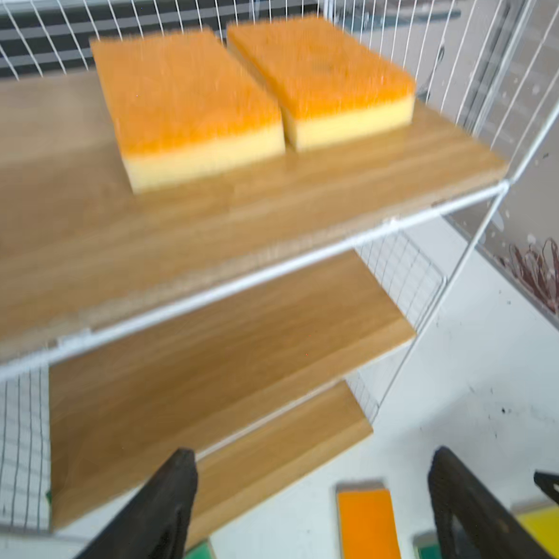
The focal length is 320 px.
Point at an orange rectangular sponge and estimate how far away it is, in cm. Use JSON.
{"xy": [195, 120], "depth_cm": 13.4}
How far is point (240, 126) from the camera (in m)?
0.137
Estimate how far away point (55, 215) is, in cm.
12.7
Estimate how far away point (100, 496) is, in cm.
21.4
